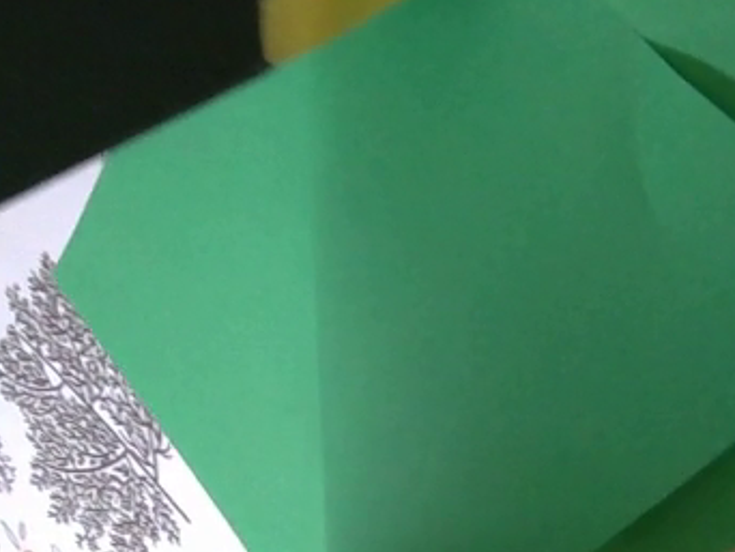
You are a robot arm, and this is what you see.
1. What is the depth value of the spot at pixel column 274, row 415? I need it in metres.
Approximately 0.110 metres.
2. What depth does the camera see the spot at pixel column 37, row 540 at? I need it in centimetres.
17.6 centimetres.
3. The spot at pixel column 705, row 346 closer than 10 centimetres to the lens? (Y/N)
Y.
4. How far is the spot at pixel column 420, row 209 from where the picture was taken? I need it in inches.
Somewhere near 3.6 inches.
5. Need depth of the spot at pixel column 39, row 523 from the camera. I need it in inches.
Roughly 6.8 inches from the viewpoint.
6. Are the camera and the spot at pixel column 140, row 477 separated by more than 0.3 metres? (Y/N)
N.
